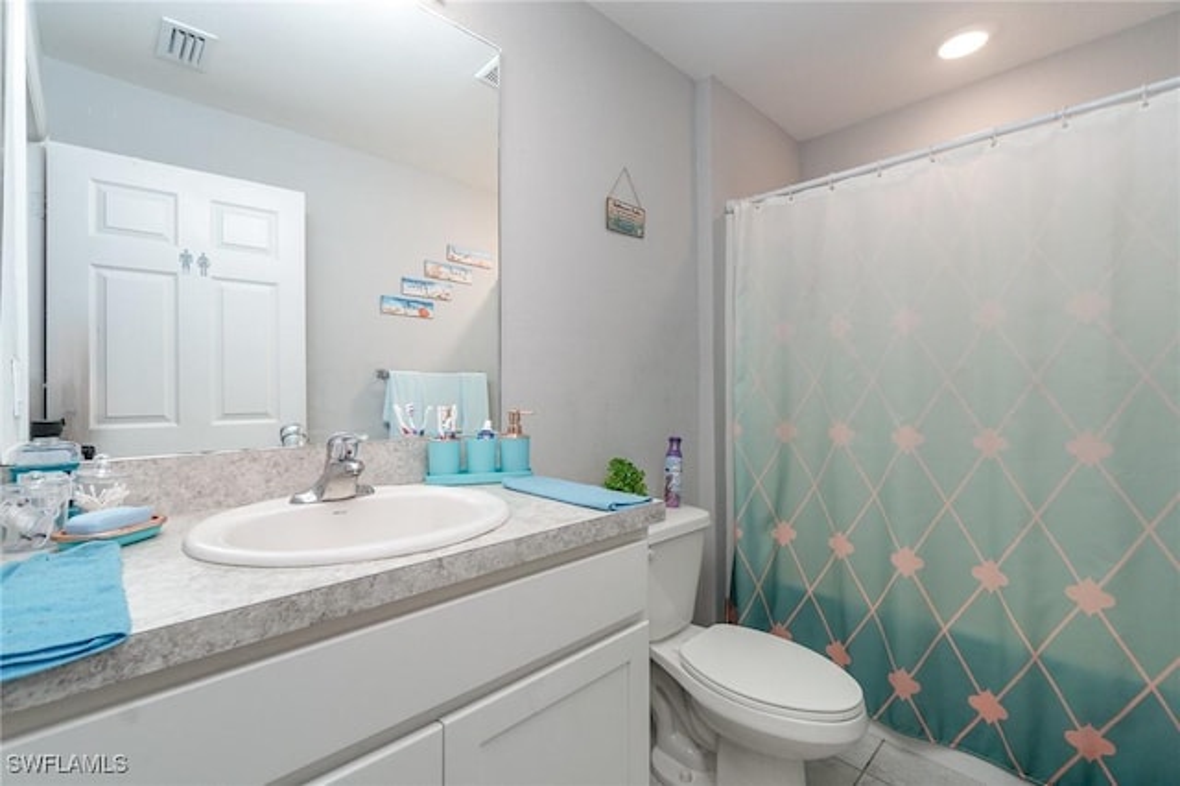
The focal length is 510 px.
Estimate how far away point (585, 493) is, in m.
1.070
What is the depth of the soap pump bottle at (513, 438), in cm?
128.0
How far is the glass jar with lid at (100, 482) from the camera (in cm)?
81.8
